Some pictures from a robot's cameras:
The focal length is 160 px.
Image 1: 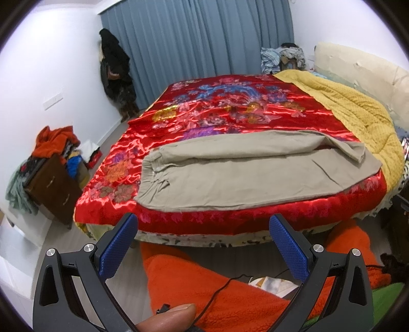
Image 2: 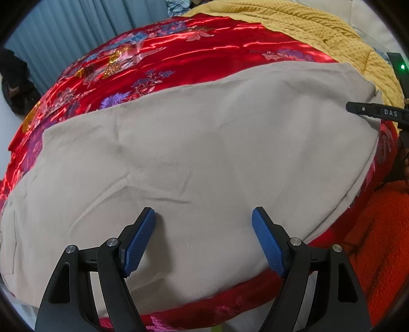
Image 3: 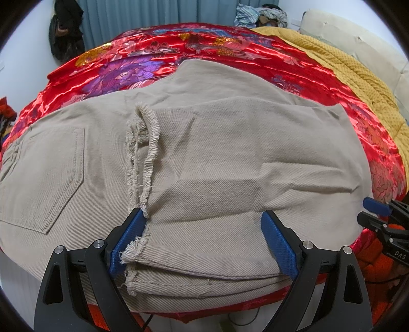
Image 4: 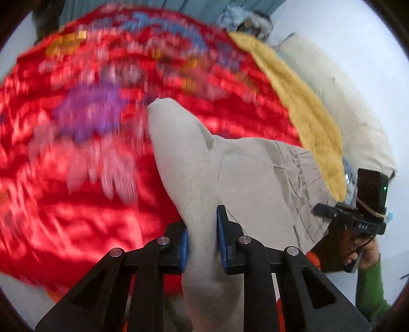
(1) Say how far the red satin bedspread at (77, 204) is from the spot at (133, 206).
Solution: 0.099 meters.
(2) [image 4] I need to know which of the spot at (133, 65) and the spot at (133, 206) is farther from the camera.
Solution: The spot at (133, 65).
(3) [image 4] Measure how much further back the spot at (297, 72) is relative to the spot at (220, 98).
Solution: 0.664 meters.
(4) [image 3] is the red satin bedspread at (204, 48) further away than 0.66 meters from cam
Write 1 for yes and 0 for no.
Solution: 0
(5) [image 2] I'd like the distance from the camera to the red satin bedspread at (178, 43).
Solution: 0.332 meters.
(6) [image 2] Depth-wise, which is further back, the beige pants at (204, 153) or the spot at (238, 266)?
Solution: The beige pants at (204, 153).
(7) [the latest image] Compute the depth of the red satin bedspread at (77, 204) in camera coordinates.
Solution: 0.187 meters.
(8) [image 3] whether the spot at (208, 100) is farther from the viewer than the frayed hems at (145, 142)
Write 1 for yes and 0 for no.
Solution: 1
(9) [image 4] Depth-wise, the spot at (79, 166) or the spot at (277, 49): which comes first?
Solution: The spot at (79, 166).
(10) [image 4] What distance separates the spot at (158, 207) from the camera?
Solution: 0.251 meters.
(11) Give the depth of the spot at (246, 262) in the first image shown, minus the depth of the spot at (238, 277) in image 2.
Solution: 0.577 meters.
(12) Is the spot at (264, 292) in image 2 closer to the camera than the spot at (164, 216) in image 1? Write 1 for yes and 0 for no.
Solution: 1
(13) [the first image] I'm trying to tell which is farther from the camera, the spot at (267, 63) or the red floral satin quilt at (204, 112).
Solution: The spot at (267, 63).
